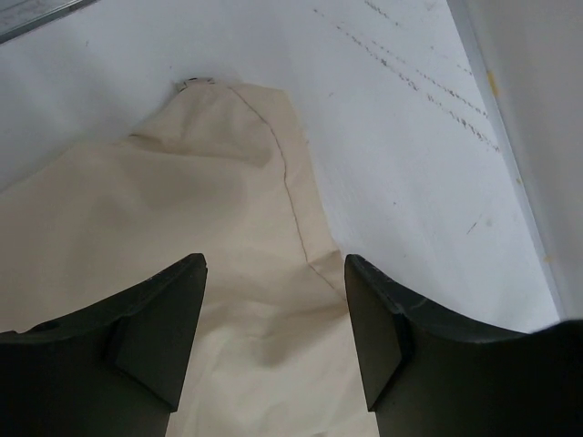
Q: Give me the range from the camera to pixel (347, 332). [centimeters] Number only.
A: 27.2
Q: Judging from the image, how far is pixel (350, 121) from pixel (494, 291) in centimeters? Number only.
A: 23.6
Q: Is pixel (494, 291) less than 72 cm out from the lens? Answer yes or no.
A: Yes.
